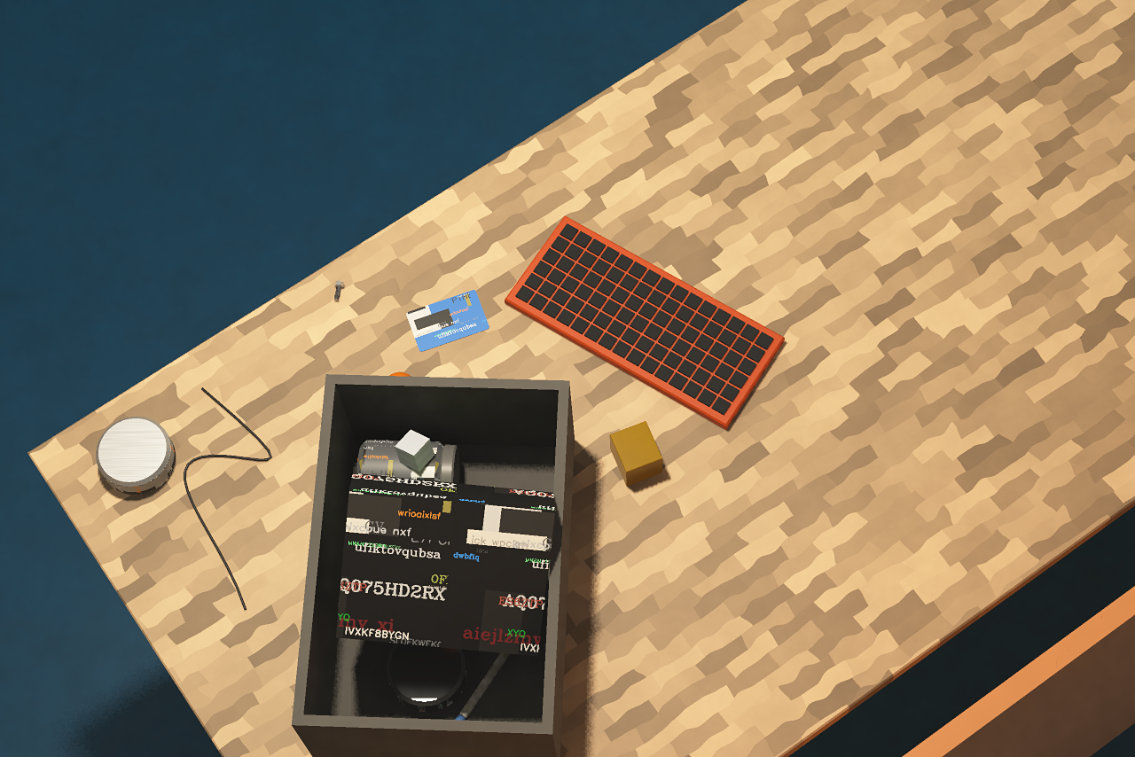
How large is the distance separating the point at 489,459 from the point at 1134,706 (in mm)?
1009

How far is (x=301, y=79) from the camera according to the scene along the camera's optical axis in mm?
3516

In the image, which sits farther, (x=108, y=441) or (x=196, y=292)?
(x=196, y=292)

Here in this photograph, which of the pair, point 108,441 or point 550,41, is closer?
point 108,441

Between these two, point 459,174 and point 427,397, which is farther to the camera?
point 459,174

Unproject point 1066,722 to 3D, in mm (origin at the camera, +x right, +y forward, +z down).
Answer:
(554, 2290, 383)

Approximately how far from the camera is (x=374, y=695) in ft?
7.309

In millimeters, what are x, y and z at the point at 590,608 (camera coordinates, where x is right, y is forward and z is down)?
(25, 2260, 252)

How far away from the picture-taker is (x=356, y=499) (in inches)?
81.31

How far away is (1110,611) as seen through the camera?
1828 millimetres

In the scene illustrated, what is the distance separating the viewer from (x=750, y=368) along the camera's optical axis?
234.8 centimetres

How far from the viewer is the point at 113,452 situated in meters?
2.316

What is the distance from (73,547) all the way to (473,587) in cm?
129.3

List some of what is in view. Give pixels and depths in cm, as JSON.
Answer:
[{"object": "can", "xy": [136, 456], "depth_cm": 231.3}, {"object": "card", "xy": [447, 320], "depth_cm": 240.3}]

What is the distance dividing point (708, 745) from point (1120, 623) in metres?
0.533

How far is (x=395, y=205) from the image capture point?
11.200 feet

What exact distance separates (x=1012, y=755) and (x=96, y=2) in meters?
2.178

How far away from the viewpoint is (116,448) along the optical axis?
2318 mm
